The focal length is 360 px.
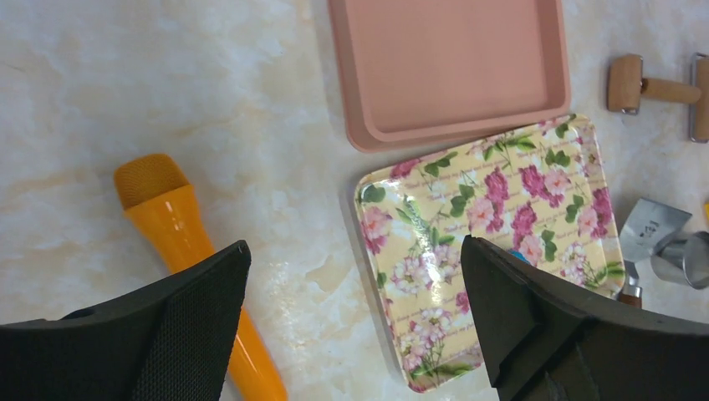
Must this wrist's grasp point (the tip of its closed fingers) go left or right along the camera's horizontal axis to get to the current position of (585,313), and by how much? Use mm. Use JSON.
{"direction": "right", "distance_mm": 46}

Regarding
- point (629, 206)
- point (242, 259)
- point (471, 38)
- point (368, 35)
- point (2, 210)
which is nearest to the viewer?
point (242, 259)

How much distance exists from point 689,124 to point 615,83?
15.1 cm

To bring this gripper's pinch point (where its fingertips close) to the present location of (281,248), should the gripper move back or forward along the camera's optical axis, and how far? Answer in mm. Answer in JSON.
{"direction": "forward", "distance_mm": 161}

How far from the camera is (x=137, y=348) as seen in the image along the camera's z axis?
0.072 metres

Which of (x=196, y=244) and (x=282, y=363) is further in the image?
(x=282, y=363)

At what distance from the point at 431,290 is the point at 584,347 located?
0.950ft

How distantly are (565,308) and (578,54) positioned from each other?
0.444m

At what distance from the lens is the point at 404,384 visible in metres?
0.345

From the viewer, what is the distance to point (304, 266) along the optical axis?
0.317 metres

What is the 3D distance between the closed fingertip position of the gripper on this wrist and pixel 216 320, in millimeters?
61

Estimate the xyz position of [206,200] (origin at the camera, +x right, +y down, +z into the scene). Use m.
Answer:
(-0.125, 0.000, 0.292)

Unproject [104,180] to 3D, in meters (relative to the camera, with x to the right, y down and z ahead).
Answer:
(-0.193, -0.016, 0.270)

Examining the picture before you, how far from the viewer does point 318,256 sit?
0.321 meters

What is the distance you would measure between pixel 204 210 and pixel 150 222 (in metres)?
0.051

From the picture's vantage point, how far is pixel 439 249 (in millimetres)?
355

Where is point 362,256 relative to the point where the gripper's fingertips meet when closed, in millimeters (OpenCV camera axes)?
(2, 32, 185)

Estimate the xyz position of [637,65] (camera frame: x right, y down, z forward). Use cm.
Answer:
(32.3, -15.8, 41.6)

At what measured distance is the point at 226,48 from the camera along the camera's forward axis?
29.7 cm

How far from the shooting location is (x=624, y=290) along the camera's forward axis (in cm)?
42.9

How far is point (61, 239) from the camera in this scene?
0.261 metres

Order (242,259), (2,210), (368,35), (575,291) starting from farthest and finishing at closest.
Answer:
(368,35), (2,210), (242,259), (575,291)

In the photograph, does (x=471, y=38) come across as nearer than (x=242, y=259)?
No

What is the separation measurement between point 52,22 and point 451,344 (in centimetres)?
43.0

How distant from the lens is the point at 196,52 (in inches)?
11.42

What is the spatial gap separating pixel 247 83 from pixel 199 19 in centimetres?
6.2

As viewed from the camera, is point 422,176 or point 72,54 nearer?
point 72,54
